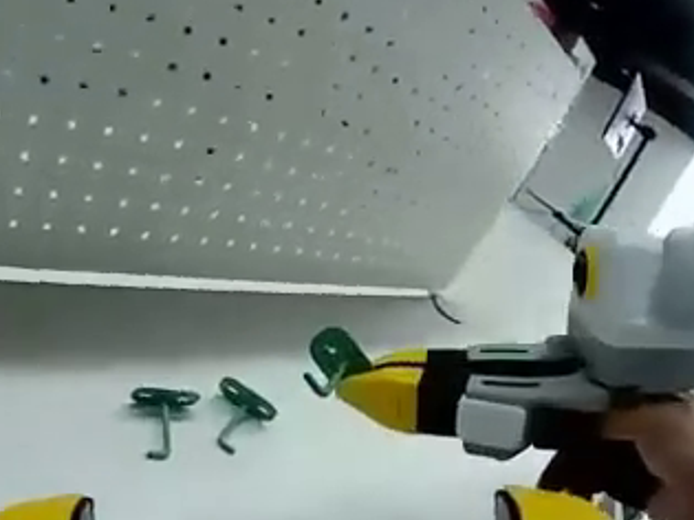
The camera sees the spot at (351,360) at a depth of 8.9 inches.
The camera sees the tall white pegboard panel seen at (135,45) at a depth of 9.4 inches.
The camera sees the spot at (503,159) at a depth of 21.1 inches.
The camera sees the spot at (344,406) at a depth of 14.4 inches.
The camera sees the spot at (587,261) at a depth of 7.5 inches.
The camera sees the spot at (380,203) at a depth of 18.1 inches.
